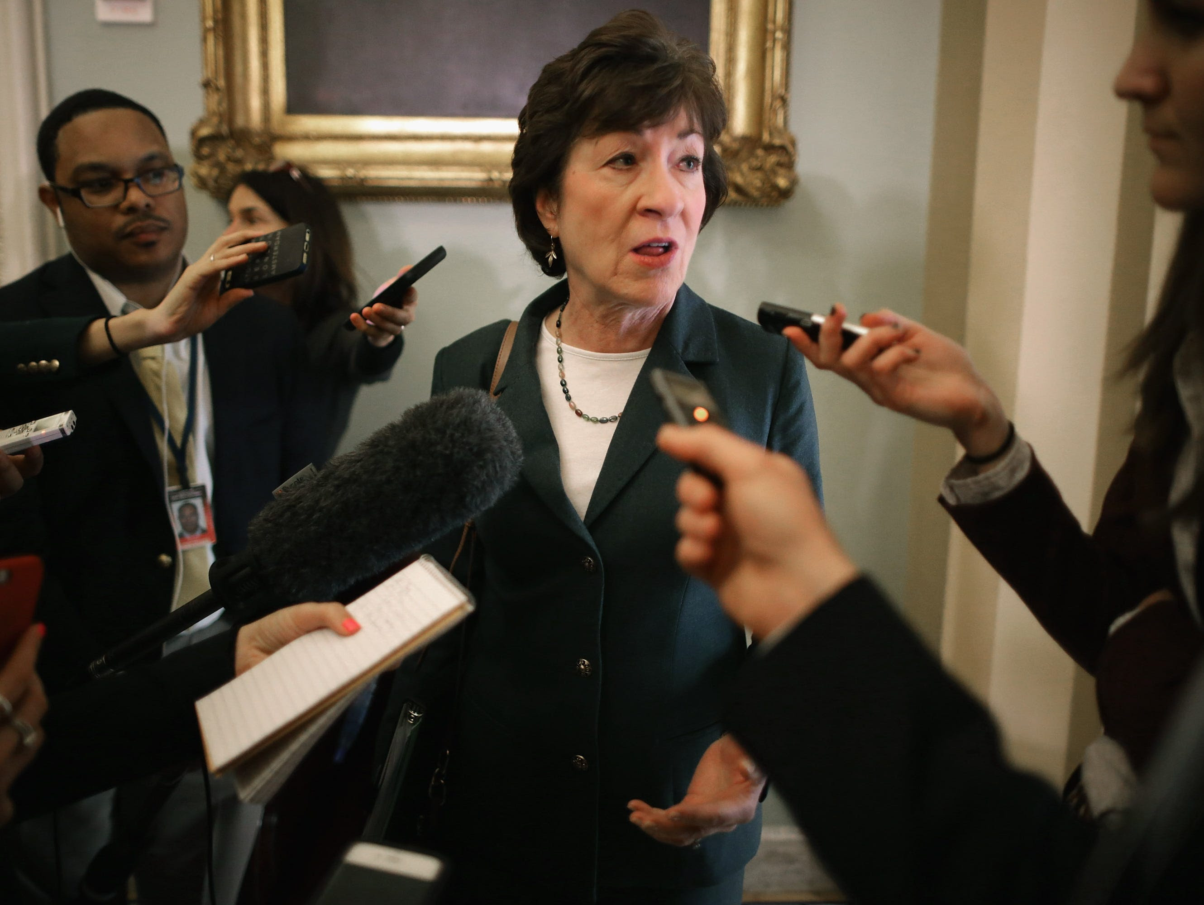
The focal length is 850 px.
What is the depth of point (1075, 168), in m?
0.95
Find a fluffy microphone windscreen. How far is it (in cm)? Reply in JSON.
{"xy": [389, 497], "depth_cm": 59.3}
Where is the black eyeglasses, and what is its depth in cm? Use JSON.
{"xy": [121, 187], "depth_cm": 98.6}
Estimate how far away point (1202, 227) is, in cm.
44.8
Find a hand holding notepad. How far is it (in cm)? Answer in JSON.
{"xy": [322, 677], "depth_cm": 50.5}
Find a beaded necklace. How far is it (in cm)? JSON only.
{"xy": [566, 384], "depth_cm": 84.5}
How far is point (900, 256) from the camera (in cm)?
123.2
